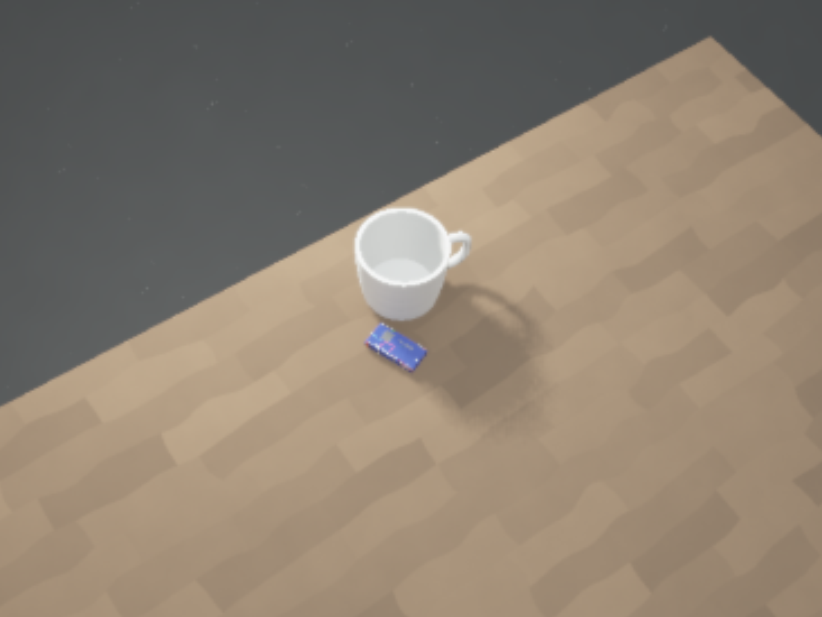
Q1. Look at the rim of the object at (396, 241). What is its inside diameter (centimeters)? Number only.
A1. 9.0

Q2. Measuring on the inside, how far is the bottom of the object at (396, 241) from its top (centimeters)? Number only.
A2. 7.8

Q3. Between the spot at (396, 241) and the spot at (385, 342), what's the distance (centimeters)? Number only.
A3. 11.9

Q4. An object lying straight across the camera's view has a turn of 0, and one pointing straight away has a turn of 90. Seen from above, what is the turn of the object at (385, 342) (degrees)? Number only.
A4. 34

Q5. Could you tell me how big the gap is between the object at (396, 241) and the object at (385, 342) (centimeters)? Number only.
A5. 1.2

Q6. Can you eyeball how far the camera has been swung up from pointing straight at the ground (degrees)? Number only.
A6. 32

